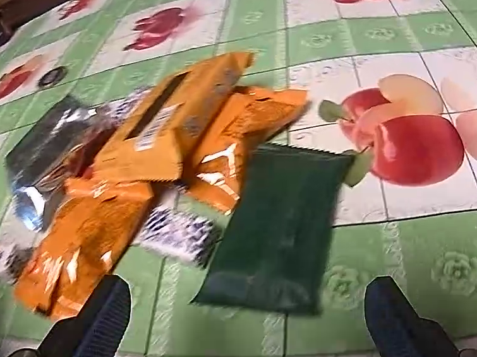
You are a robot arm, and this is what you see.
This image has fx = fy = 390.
> Jaw opening for the dark green packet? Use cm. Roughly is fine. Just the number.
5
> When you look at this picture and think about how far things are from the camera, which would you say is nearer, the orange cracker pack at pixel (152, 144) or the dark green packet?
dark green packet
